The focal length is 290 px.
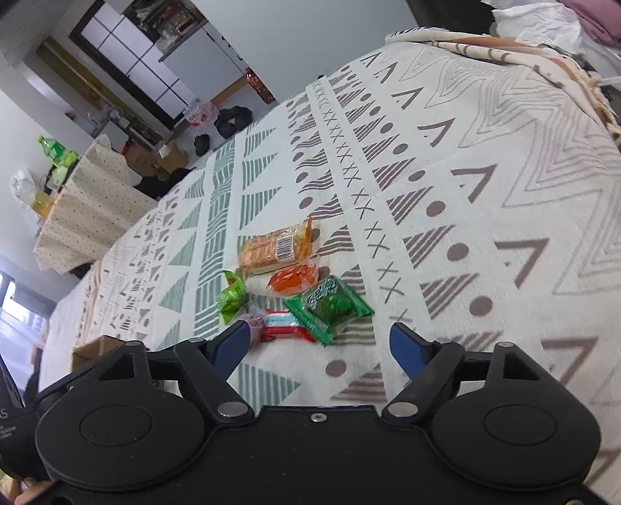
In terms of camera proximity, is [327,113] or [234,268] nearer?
[234,268]

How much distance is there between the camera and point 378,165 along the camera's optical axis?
294 mm

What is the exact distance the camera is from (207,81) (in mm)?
2179

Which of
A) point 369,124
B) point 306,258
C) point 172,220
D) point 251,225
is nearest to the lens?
point 306,258

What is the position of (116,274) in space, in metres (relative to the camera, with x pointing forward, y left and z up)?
(0.627, 0.529, -0.050)

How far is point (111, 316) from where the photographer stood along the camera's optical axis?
1.714ft

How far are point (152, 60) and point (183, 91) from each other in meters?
0.547

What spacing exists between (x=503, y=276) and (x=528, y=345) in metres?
0.054

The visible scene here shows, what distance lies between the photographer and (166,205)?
602 millimetres

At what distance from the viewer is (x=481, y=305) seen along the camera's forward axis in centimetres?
17.8

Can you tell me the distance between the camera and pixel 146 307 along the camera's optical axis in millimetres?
434

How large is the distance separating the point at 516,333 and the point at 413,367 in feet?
0.351

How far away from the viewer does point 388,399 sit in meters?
0.183

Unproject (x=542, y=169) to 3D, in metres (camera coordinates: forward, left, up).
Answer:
(0.177, -0.183, 0.069)

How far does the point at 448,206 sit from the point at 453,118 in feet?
0.378

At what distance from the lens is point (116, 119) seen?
228.7cm

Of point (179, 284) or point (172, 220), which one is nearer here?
point (179, 284)

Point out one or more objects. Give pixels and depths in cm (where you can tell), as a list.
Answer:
- dark green packet [330, 305]: 21.8 cm
- purple packet [254, 323]
- red packet [287, 326]: 24.3 cm
